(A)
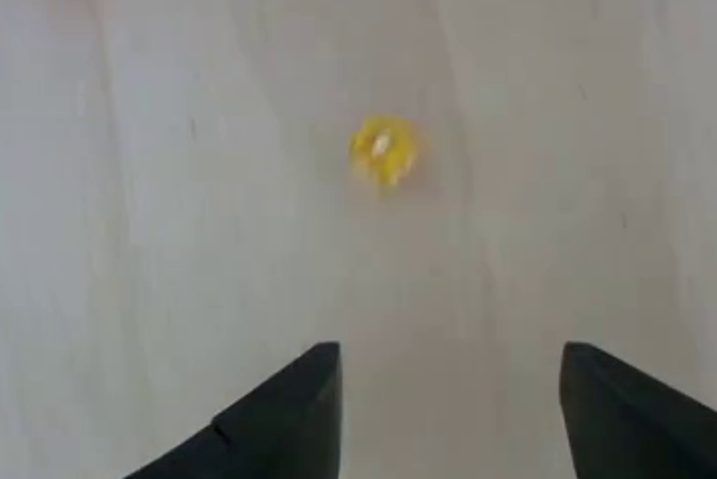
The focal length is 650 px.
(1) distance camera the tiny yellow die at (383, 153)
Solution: Seen from the camera, the tiny yellow die at (383, 153) lies at a depth of 7.1 in.
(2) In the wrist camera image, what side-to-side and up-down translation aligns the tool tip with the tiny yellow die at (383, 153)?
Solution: In its own frame, the gripper should go toward the tiny yellow die at (383, 153) by 0.4 in to the left and 0.9 in up.
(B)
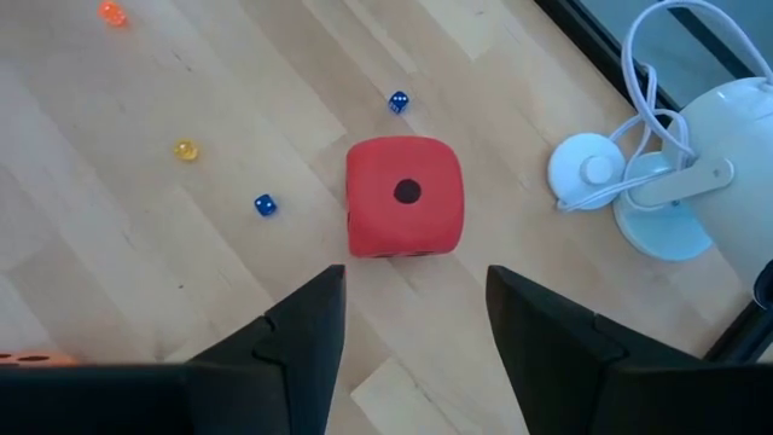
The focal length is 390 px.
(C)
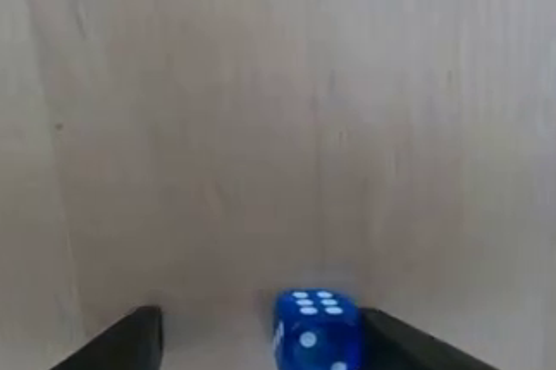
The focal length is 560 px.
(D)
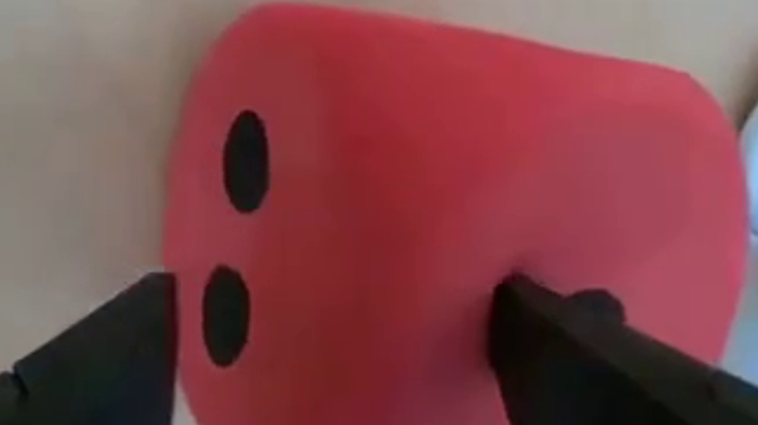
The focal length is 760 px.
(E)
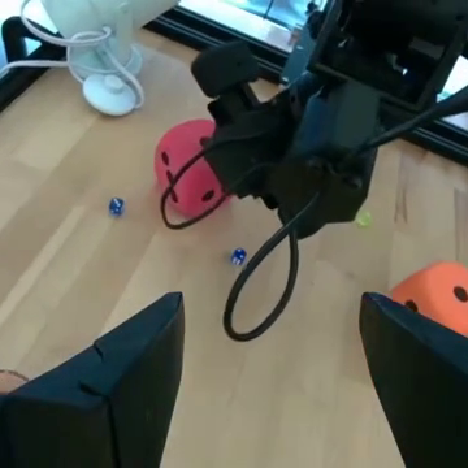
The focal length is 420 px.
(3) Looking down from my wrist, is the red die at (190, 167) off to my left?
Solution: yes
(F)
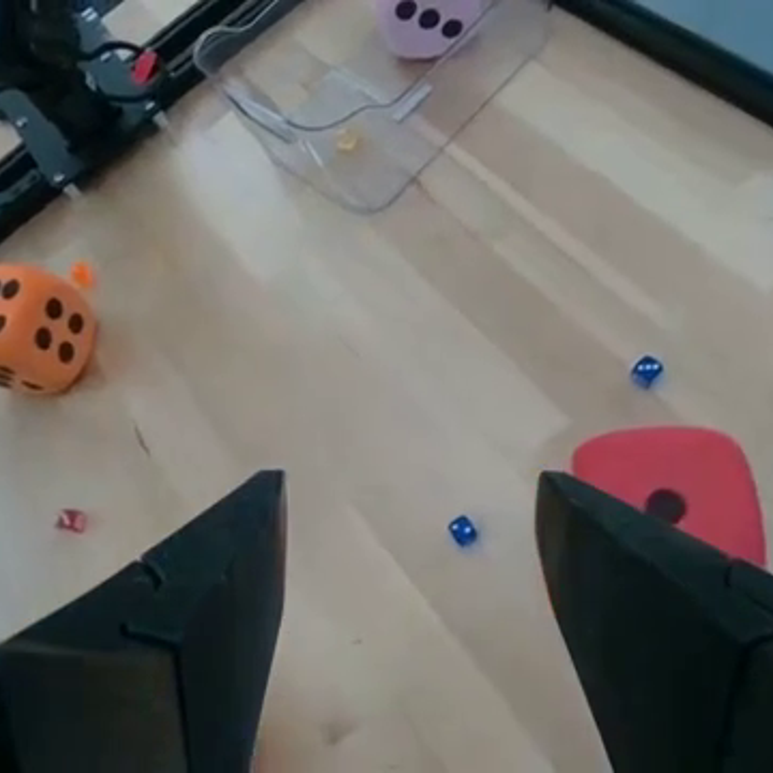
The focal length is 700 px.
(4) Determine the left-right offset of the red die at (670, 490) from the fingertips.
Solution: Measured left/right from the fingertips, the red die at (670, 490) sits 5.4 in to the right.
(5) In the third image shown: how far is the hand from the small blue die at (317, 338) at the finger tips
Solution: Distance from the claw tips to the small blue die at (317, 338) is estimated at 0.7 in.
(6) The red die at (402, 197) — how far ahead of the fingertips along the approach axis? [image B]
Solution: Along the gripper's pointing direction, the red die at (402, 197) lies ahead of the fingertips by 6.1 in.
